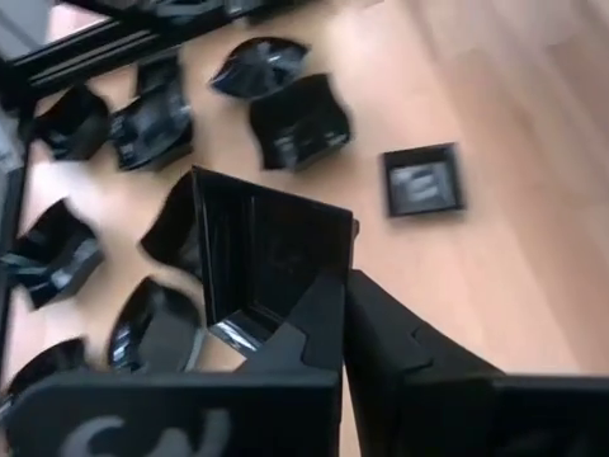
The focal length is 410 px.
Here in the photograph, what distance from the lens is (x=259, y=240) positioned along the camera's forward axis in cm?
12.9

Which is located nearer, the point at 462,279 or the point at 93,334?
the point at 462,279

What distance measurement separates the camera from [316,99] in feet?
1.279

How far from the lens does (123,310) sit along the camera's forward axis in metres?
0.362

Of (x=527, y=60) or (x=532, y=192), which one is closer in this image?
(x=532, y=192)

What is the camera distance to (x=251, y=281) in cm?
13.6

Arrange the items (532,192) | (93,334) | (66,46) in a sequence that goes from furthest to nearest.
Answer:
(66,46) → (93,334) → (532,192)

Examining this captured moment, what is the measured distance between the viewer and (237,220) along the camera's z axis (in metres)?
0.130

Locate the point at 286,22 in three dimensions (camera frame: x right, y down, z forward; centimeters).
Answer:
(-2.2, -24.4, 48.6)

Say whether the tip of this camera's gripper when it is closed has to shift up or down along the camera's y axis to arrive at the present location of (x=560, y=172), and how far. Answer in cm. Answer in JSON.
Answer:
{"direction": "up", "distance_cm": 6.4}

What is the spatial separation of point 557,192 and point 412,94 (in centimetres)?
15.7

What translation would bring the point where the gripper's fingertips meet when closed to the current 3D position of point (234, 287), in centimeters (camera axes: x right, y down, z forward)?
(-3.3, 0.1, 2.9)

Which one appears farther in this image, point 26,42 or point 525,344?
point 26,42

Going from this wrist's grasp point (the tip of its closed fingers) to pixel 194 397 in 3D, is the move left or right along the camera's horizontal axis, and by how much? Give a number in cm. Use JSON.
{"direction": "left", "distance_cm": 1.9}

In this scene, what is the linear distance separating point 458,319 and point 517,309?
0.041 m

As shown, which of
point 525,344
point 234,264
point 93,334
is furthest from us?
point 93,334

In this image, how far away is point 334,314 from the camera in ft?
0.258

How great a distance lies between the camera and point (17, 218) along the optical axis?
1.564 feet

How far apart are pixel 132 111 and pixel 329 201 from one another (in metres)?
0.235

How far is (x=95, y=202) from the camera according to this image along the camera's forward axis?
1.480 feet

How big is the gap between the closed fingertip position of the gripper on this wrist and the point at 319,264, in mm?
14

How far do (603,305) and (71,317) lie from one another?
1.461ft

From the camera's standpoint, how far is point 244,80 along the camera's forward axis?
43.4 centimetres

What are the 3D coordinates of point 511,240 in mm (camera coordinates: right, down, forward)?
(160, 9, 317)

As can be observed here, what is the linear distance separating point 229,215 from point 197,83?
0.401 meters

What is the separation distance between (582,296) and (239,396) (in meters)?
0.325

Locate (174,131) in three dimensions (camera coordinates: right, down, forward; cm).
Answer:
(-13.2, -9.8, 41.6)
